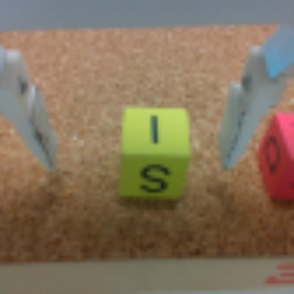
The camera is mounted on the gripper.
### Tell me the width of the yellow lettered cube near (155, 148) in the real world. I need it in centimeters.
I'd put it at 3.1 cm.

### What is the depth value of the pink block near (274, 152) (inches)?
I'd say 7.9 in.

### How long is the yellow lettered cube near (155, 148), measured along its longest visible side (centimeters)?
Roughly 4.6 cm.

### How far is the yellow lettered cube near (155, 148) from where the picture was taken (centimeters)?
That's 17.3 cm.

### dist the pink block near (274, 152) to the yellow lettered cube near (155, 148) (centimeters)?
Best guess: 7.0 cm.

